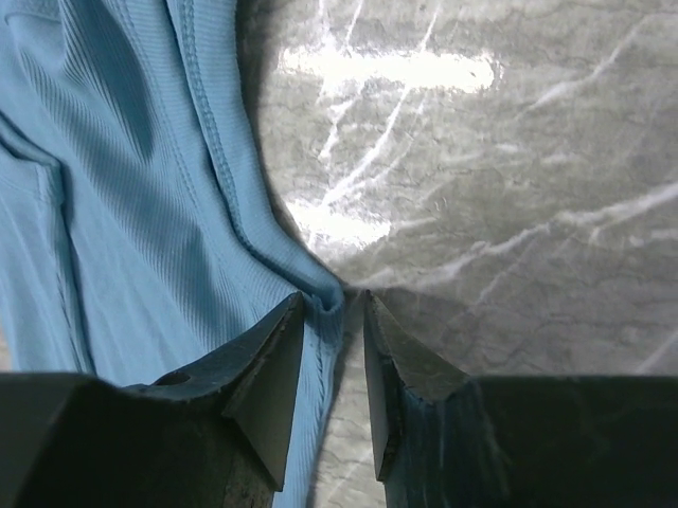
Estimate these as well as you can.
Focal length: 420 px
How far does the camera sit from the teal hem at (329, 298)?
Around 15.6 cm.
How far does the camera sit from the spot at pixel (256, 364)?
Around 8.5 cm.
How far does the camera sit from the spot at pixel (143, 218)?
Around 17.9 cm.
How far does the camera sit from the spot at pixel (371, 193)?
Around 13.9 cm.
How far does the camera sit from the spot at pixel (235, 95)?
Around 14.7 cm.
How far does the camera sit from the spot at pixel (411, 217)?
Around 13.5 cm.
